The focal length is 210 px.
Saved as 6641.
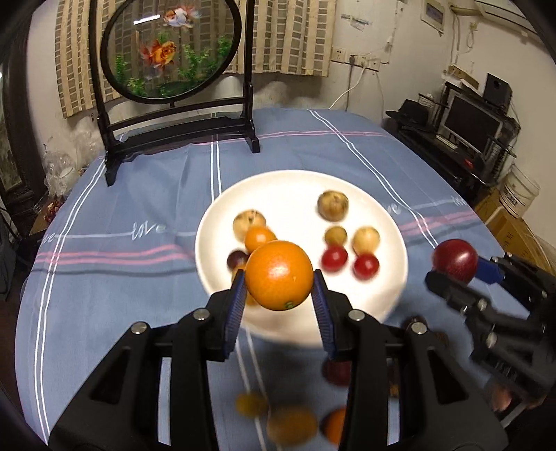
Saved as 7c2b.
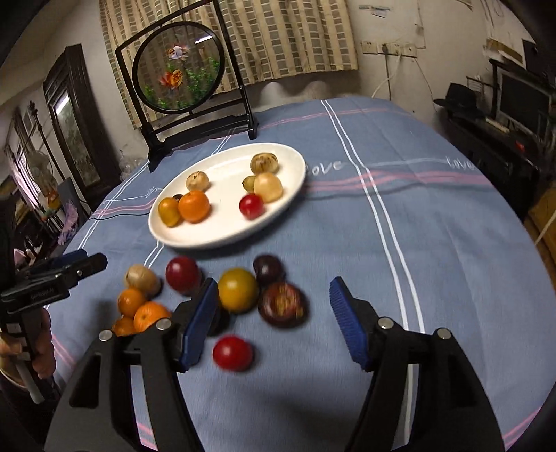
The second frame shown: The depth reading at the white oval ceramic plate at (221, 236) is 0.22 metres.
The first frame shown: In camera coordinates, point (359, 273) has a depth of 0.22 metres.
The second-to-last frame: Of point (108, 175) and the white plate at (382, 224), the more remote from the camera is point (108, 175).
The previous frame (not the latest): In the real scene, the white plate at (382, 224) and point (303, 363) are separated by 0.21 metres, point to point.
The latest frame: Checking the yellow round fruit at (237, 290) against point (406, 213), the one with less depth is the yellow round fruit at (237, 290).
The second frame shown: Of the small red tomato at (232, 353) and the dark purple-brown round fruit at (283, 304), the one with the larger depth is the dark purple-brown round fruit.
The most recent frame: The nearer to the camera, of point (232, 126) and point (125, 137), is point (232, 126).
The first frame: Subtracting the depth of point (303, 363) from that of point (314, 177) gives 0.16 metres.
